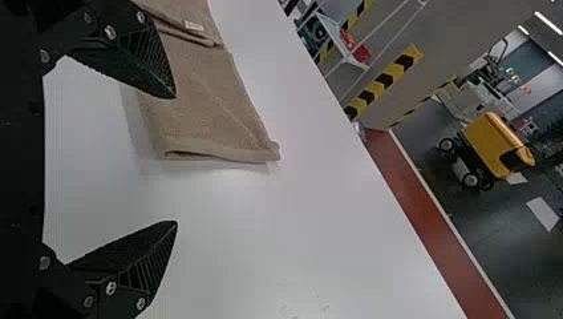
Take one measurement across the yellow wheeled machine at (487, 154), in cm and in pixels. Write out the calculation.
Actual size ≈ 75.6 cm
Edge pixels: (469, 124), (502, 179)
Size in the image = √((502 - 469)² + (179 - 124)²) = 64 px
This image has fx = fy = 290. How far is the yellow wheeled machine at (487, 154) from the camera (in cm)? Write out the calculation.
Depth = focal length · actual size / size in the image = 290 · 75.6 / 64 = 342.6 cm
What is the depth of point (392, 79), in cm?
223.1
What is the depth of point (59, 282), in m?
0.102
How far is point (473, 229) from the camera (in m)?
3.008
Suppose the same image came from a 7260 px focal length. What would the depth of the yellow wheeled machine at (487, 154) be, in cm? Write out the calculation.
Depth = focal length · actual size / size in the image = 7260 · 75.6 / 64 = 8575.9 cm
